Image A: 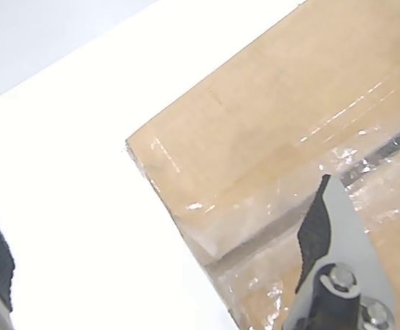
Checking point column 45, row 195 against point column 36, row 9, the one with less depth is point column 45, row 195.
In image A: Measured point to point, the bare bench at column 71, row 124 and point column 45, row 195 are 11 cm apart.
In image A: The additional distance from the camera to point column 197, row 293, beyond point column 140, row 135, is 11 cm.
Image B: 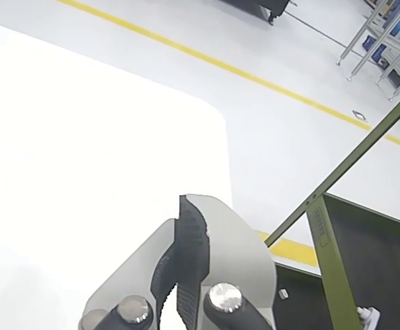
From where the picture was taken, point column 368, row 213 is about 87 cm away.
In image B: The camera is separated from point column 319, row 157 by 200 cm.
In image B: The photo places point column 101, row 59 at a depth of 179 cm.
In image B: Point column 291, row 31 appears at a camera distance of 342 cm.
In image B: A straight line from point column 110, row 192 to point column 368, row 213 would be 74 cm long.
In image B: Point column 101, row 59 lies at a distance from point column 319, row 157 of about 131 cm.
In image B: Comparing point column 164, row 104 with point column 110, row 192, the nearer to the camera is point column 110, row 192.
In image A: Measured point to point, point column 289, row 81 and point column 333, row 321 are 19 cm apart.
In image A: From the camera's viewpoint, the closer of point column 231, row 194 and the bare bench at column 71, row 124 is point column 231, row 194.
